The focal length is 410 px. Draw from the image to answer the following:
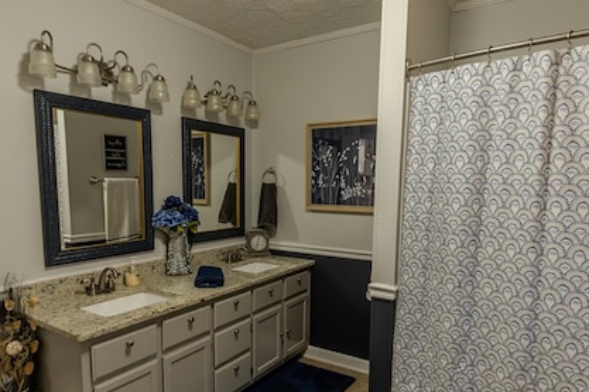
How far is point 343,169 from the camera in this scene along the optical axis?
10.3 feet

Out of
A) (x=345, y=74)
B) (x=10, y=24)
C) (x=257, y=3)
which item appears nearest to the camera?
(x=10, y=24)

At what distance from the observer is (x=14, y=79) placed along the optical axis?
1955 millimetres

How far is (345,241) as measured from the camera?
123 inches

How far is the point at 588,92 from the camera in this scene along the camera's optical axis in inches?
63.4

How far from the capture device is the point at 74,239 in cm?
218

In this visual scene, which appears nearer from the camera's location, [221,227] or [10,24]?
[10,24]

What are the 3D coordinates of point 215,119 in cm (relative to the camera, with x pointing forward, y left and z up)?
(317, 61, 58)

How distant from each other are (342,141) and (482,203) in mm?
1469

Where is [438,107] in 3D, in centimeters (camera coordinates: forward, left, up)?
(191, -64, 39)

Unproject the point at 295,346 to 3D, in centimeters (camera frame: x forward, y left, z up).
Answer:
(307, -1, -117)

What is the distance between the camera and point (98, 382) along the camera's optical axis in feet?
5.49

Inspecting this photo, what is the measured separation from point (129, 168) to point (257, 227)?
1.27 m

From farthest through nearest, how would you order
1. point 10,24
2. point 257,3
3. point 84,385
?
point 257,3 → point 10,24 → point 84,385

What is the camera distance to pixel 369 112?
3.04 meters

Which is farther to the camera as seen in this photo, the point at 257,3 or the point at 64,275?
the point at 257,3

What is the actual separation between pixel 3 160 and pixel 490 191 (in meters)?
2.22

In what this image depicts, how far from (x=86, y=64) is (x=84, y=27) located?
0.93ft

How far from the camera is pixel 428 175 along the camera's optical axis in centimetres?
193

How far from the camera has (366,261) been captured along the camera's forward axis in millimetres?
3036

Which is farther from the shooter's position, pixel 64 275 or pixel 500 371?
pixel 64 275

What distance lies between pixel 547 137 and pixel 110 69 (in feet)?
7.20

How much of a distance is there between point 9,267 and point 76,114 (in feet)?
2.83
